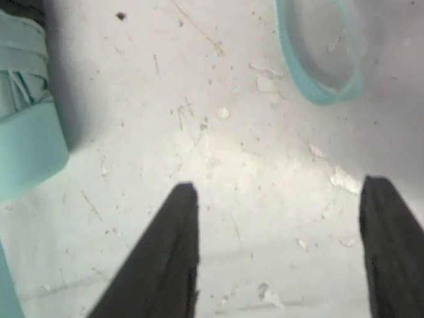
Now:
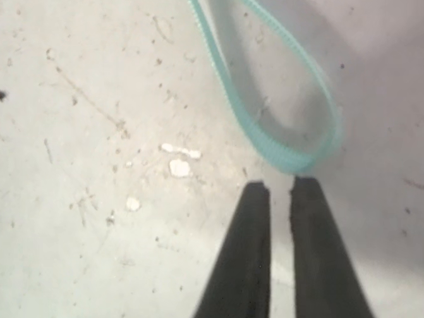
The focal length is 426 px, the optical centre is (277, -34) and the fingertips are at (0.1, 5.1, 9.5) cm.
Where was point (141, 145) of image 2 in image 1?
[233, 62]
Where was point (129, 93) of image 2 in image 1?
[226, 18]
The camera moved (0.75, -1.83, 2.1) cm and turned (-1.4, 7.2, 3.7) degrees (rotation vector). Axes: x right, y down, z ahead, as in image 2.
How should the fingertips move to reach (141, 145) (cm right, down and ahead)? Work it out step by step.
Match in image 1: (233, 62)
Lens distortion: small
Without the rotation = (233, 62) rotated by (1.4, -7.2, -3.7) degrees = (184, 57)
Shift in y = 57 - 145 = -88 px
Pixels from centre = 57 - (-34) = 91 px
Depth = (focal length · move down - pixels from centre · move ahead) / shift = (426 · (-1.83) - 91 · 2.1) / (-88) = (-779.58 - 191.1) / (-88) = -970.68 / (-88) = 11.0 cm
Right of the camera ≈ -3.5 cm
Down from the camera ≈ 4.3 cm
From the fingertips = (right, down, depth) - fingertips = (-3.5, 4.3, 11.0) - (0.1, 5.1, 9.5) = (-3.6, -0.8, 1.5) cm
If I closed now, would that point be between the fingertips? no
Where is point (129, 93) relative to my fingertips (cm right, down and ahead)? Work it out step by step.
Match in image 1: (226, 18)
Lens distortion: small
Without the rotation = (226, 18) rotated by (1.4, -7.2, -3.7) degrees = (174, 14)
Shift in y = 14 - 93 = -79 px
Pixels from centre = 14 - (-34) = 48 px
Depth = (focal length · move down - pixels from centre · move ahead) / shift = (426 · (-1.83) - 48 · 2.1) / (-79) = (-779.58 - 100.8) / (-79) = -880.38 / (-79) = 11.1 cm
Right of the camera ≈ -3.9 cm
Down from the camera ≈ 3.1 cm
From the fingertips = (right, down, depth) - fingertips = (-3.9, 3.1, 11.1) - (0.1, 5.1, 9.5) = (-4.0, -2.0, 1.6) cm
If I closed now, would that point be between the fingertips? no
